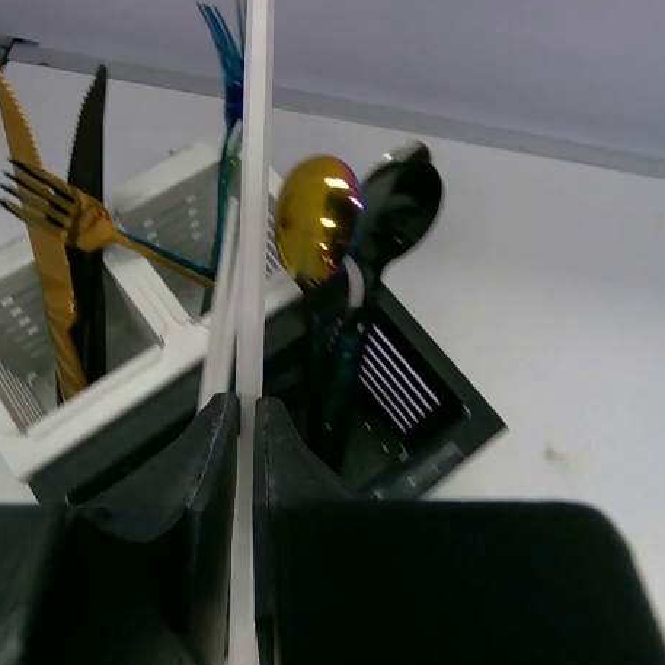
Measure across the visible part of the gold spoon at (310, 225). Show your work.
Actual size ≈ 5.5 cm
Edge pixels: (291, 277), (336, 157)
Size in pixels = √((336 − 291)² + (277 − 157)²) = 128 px
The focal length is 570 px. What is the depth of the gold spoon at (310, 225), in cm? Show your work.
Distance from the camera = focal length × actual size / size in pixels = 570 × 5.5 / 128 = 24.5 cm
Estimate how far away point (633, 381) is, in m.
0.408
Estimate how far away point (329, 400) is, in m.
0.298
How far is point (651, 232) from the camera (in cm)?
45.8
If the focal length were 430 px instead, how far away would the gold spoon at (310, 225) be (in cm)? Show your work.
Distance from the camera = focal length × actual size / size in pixels = 430 × 5.5 / 128 = 18.5 cm
